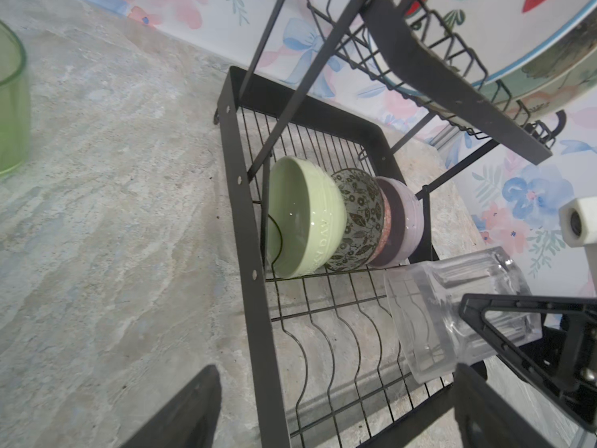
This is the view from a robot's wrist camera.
Describe the move, relative to the hand, that would put the fingertips at the dish rack seen at (341, 400). Answer in millimetres. Format: JSON Use signs: + is right and down and forward.

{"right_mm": 7, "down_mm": 199, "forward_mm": 117}

How far forward of the tool tip is the pale green bowl seen at (307, 209), along the tool axis (millimetres)? Format: JSON

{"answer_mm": 152}

Sideways, where's the pale green bowl seen at (307, 209) compared to the fingertips (millimetres)? Format: JSON Positive means right.

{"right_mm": -23}

